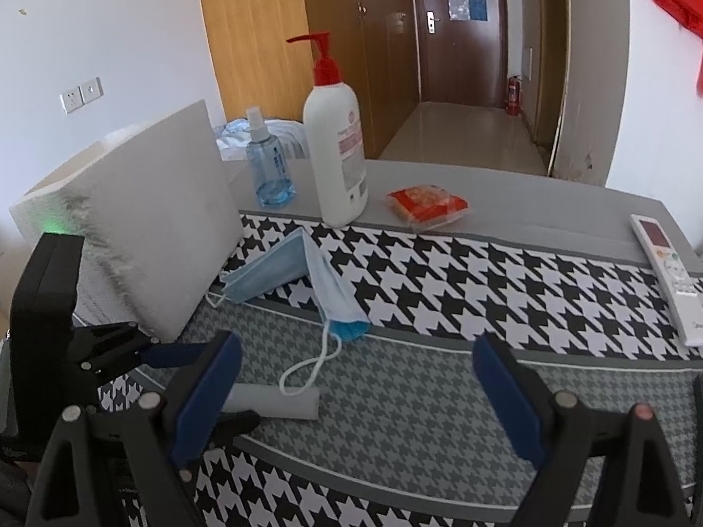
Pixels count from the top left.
To push the white foam box at pixel (149,201) off the farther of the photo's left and right edges, which side of it do I poke, left or right?
Answer: left
If the red snack packet at pixel (425,207) is handed over to where the face mask sits, which way does it travel in the image, right or left?
Answer: left
